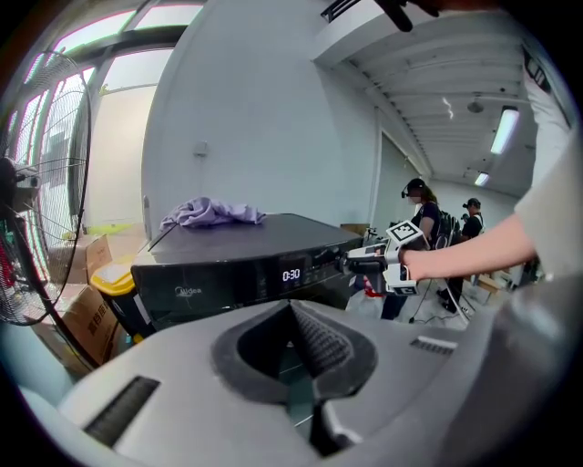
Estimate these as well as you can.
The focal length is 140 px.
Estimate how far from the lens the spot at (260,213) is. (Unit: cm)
50.5
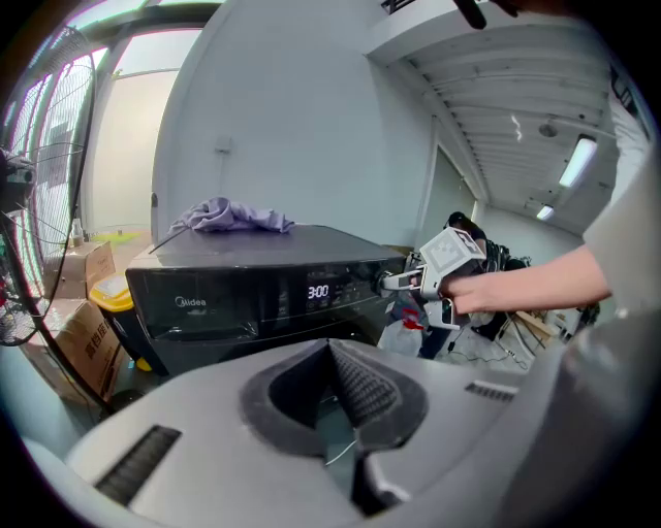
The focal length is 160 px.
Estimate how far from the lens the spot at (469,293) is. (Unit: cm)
19.2
